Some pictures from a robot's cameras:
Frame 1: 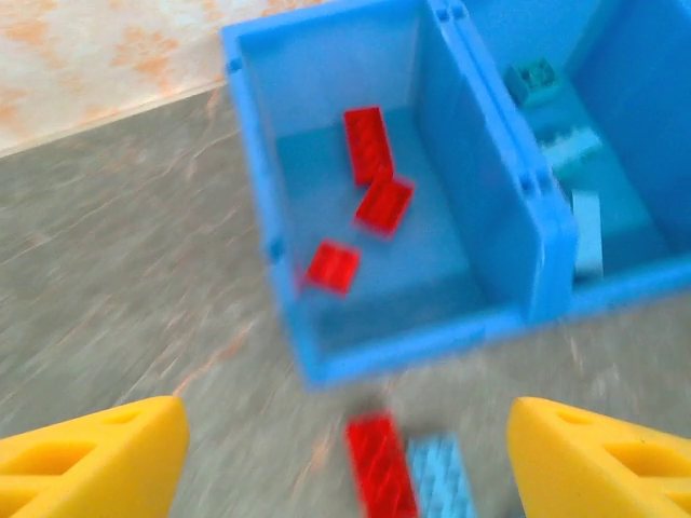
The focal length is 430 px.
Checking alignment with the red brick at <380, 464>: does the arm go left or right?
right
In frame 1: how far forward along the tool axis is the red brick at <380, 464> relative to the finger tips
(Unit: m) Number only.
0.116
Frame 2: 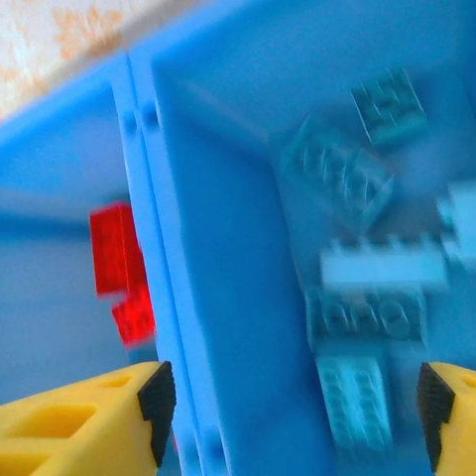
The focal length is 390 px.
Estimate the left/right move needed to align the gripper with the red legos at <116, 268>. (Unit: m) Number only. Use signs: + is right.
-0.129
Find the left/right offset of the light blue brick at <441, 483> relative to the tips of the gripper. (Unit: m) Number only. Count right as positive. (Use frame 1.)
0.060
